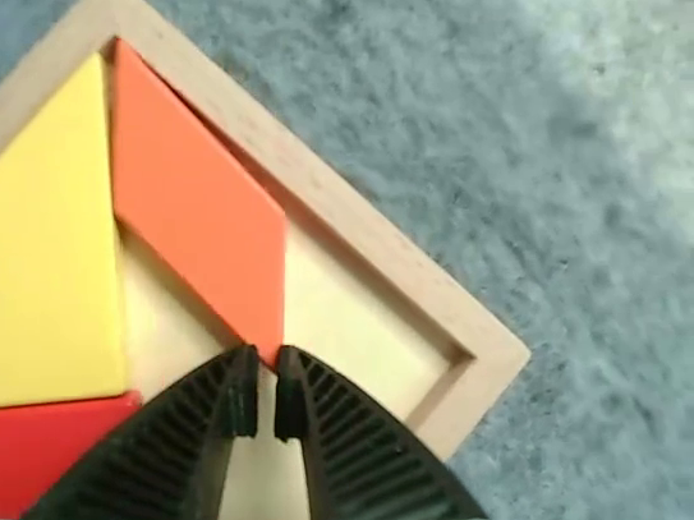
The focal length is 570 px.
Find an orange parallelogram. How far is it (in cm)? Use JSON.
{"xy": [194, 196], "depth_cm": 11.8}
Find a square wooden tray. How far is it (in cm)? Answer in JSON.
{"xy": [370, 230], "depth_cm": 12.5}
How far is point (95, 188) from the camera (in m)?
0.116
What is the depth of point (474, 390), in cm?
12.9
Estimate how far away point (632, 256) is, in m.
0.138
